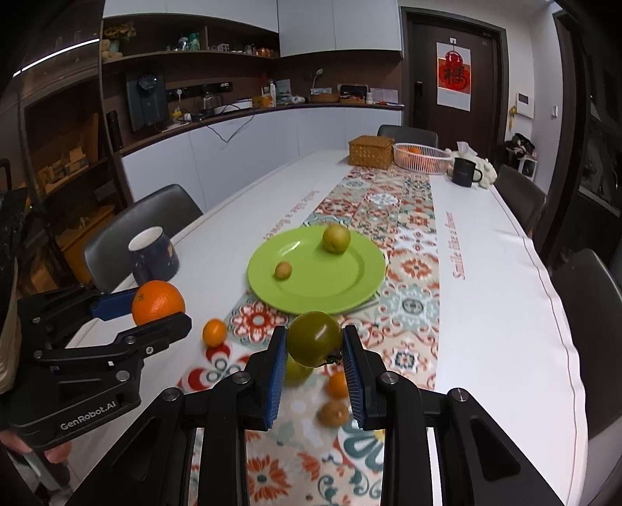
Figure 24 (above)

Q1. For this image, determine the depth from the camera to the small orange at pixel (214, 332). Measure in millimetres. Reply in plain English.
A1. About 275 millimeters from the camera.

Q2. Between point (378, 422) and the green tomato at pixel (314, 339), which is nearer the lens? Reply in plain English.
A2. Looks like point (378, 422).

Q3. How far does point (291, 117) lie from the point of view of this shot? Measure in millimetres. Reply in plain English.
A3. 1688 millimeters from the camera.

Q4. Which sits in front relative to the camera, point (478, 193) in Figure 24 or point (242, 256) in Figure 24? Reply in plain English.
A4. Point (242, 256) in Figure 24.

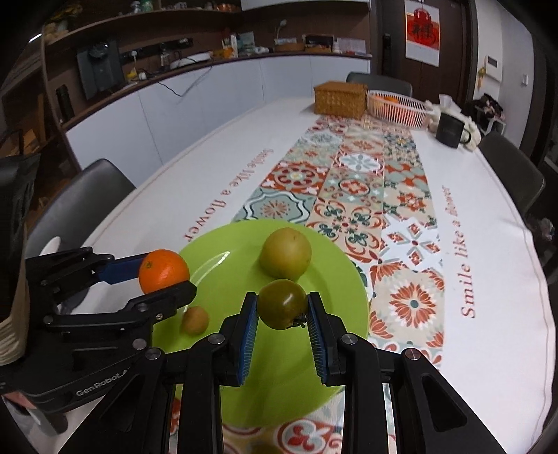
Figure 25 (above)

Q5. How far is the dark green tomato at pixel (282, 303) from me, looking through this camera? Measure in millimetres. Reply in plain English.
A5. I'd estimate 104 millimeters.

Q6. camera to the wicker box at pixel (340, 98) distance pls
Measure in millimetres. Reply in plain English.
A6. Roughly 543 millimeters from the viewpoint.

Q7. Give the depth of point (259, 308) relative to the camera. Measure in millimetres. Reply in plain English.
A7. The camera is 108 millimeters from point (259, 308).

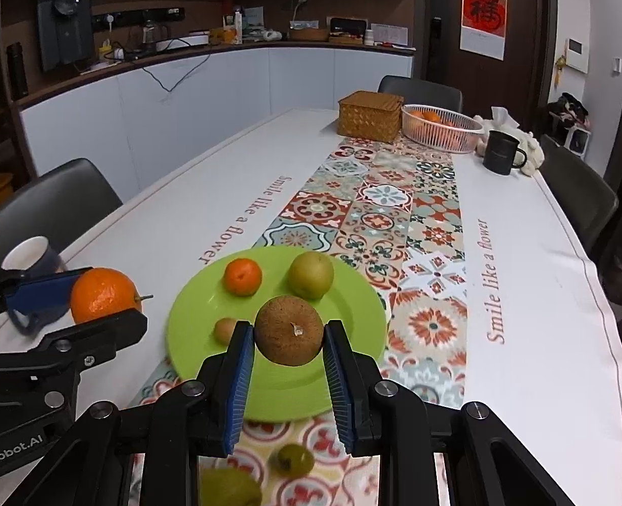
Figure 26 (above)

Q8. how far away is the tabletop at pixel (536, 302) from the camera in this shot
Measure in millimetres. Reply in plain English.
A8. About 346 millimeters.

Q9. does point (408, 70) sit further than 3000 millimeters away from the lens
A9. Nope.

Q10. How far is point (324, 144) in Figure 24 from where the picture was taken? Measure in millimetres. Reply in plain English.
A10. Around 1879 millimeters.

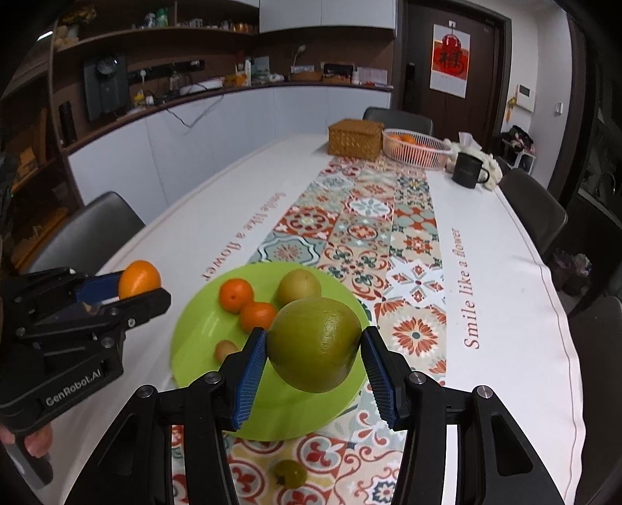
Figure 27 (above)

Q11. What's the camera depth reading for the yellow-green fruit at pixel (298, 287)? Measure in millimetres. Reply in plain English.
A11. The camera is 254 millimeters from the yellow-green fruit at pixel (298, 287).

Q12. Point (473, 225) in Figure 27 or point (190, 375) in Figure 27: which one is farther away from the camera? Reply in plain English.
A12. Point (473, 225) in Figure 27.

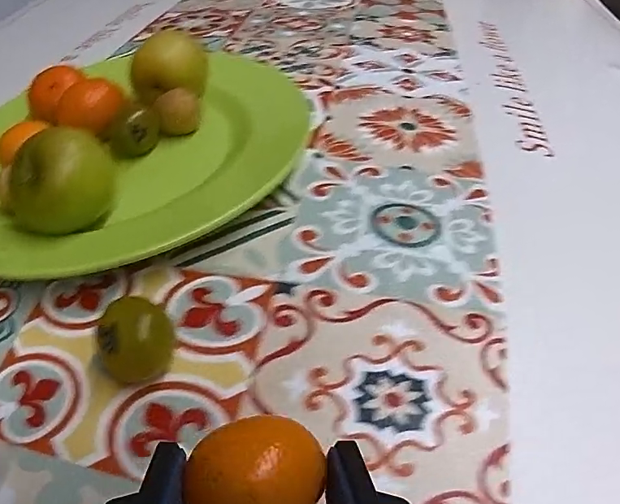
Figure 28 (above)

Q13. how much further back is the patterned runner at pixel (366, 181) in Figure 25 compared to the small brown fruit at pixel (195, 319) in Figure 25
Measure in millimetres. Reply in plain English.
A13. Around 164 millimeters, I think.

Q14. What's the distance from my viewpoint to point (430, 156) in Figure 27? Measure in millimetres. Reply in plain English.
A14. That's 634 millimeters.

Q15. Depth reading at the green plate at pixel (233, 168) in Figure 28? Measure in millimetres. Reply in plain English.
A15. 235 millimeters.

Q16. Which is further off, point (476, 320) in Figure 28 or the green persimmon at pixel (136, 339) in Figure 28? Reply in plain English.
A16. Farther: point (476, 320) in Figure 28

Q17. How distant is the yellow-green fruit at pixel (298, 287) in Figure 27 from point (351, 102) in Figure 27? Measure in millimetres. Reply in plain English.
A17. They're about 1706 millimeters apart.

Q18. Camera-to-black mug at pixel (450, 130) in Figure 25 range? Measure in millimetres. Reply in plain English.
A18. I'd say 429 millimeters.

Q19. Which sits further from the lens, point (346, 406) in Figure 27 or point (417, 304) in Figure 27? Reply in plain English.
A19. My answer is point (417, 304) in Figure 27.

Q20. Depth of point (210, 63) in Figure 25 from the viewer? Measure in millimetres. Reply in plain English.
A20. Roughly 914 millimeters.

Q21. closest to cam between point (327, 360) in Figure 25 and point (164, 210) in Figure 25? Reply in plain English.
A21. Looks like point (327, 360) in Figure 25.

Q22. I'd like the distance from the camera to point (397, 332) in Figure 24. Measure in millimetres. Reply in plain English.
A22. It's 292 millimeters away.

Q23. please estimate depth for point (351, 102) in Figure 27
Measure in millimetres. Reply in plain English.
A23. Around 1422 millimeters.

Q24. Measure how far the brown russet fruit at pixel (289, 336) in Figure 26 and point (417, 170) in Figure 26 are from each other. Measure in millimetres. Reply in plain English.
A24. Best guess: 635 millimeters.

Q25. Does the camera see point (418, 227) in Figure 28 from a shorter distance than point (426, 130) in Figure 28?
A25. Yep.

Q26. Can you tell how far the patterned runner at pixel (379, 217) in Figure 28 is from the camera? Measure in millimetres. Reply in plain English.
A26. 230 millimeters or so.

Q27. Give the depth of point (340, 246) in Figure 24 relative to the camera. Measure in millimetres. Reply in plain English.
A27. Around 399 millimeters.

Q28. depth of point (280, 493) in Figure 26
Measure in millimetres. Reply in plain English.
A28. I'd estimate 187 millimeters.

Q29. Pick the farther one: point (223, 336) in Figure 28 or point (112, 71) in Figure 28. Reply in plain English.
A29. It would be point (112, 71) in Figure 28.

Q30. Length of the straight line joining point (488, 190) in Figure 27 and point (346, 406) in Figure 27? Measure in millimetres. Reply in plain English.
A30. Just about 793 millimeters.

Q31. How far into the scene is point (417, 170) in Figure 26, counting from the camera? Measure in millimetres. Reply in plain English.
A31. Close to 652 millimeters.

